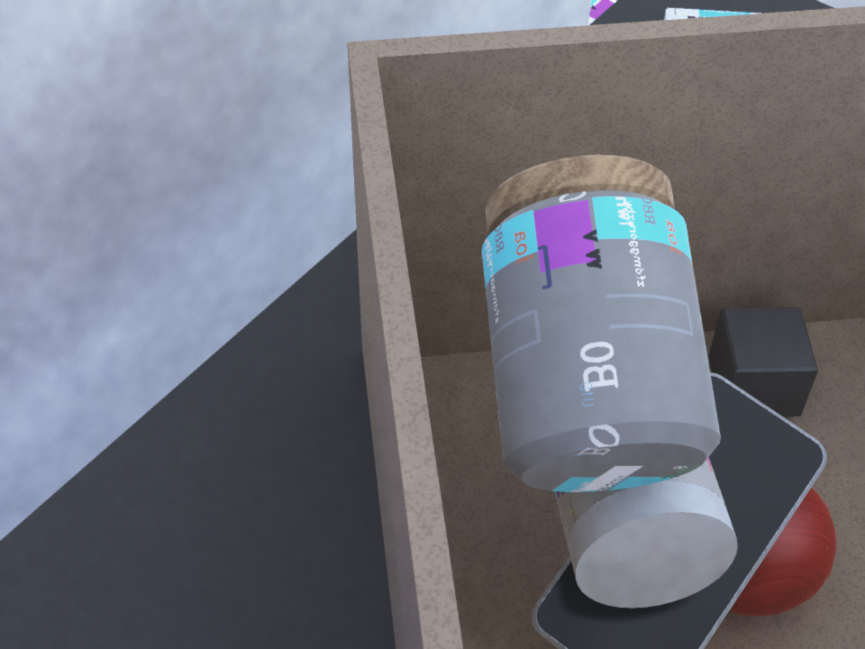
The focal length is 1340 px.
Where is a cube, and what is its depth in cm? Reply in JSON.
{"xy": [766, 355], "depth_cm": 70.8}
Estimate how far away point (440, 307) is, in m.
0.729
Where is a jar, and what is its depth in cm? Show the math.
Position in the image: (596, 327)
Edge pixels: (570, 157), (617, 489)
Apparent span = √((617 − 570)² + (489 − 157)²) = 335 px
Real span ≈ 12.8 cm
Distance from the camera = focal length × real span / apparent span = 1340 × 12.8 / 335 = 51.2 cm
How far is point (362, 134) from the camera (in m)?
0.559
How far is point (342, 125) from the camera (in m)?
0.912
